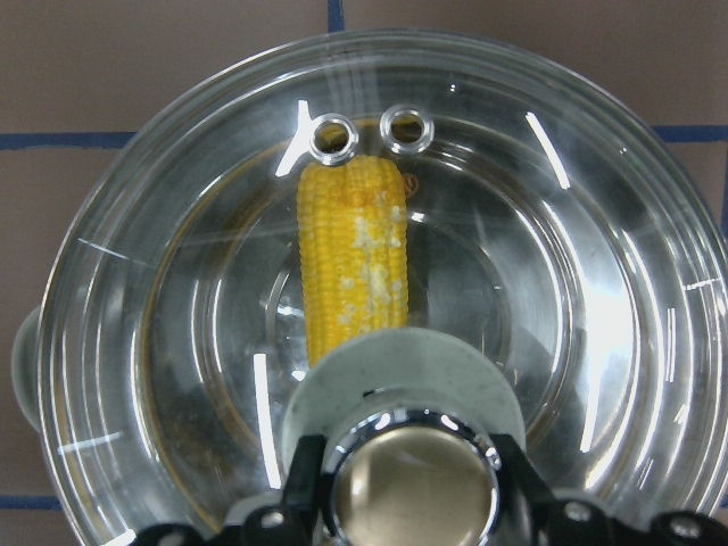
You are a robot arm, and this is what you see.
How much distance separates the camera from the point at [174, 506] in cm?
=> 21.7
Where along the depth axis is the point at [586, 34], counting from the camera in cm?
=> 30.9
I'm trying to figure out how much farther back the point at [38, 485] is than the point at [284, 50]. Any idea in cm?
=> 18.1
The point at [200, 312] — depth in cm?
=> 25.9
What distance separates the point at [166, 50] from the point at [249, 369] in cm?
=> 19.6
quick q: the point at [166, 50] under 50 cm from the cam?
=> yes
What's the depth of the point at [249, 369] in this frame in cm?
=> 28.5
